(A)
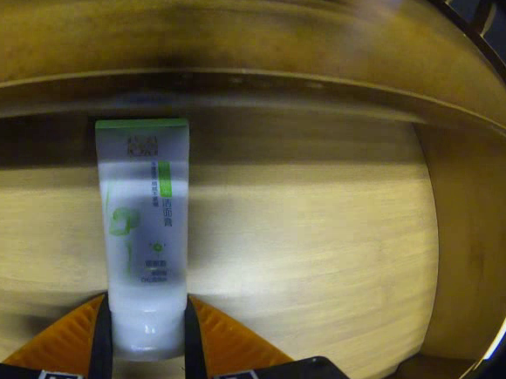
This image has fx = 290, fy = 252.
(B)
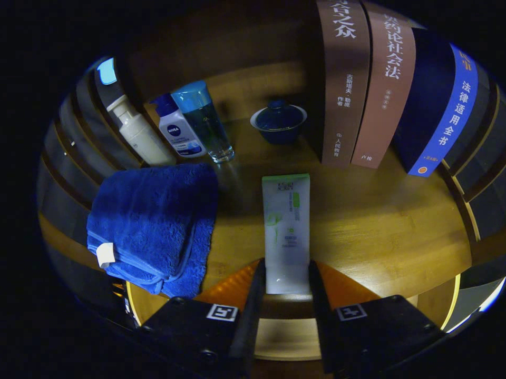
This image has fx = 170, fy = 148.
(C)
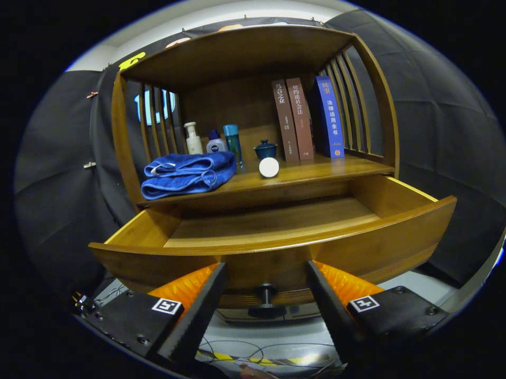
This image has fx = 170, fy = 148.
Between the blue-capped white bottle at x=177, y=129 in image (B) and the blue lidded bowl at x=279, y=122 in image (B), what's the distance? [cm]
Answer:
14.4 centimeters
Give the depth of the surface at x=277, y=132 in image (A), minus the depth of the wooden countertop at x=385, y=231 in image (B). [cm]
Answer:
5.7 centimeters
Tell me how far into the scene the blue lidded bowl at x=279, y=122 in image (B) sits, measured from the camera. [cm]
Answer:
19.9 centimeters
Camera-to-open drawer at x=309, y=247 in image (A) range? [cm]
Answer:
17.6 centimeters
